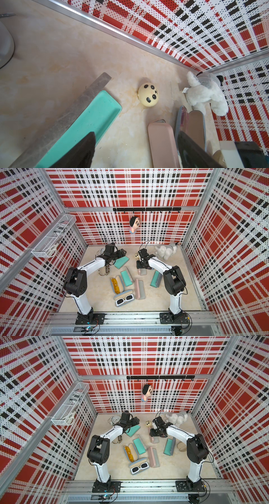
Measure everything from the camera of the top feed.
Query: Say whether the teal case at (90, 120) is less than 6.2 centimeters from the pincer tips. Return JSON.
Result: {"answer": false}
